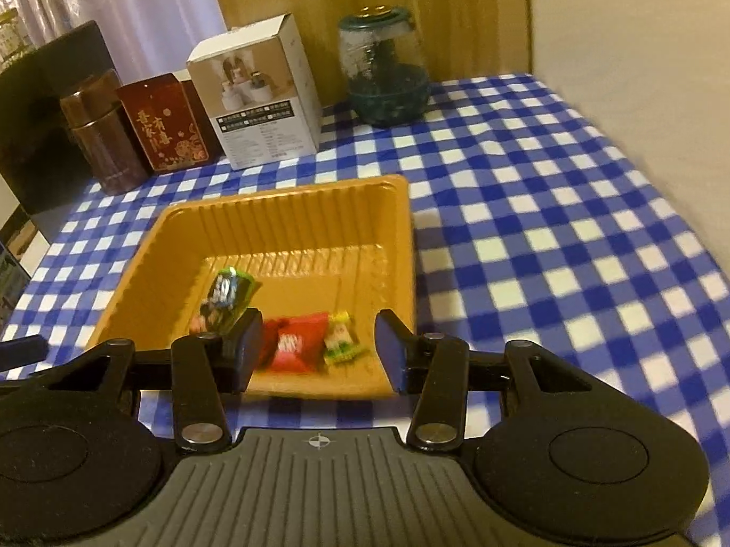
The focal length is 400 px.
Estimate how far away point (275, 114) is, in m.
0.53
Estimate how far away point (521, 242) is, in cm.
35.3
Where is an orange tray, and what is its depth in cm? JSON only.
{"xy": [323, 247], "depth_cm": 41.3}
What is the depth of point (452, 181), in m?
0.44
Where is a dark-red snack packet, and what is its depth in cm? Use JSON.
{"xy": [299, 336], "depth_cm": 30.7}
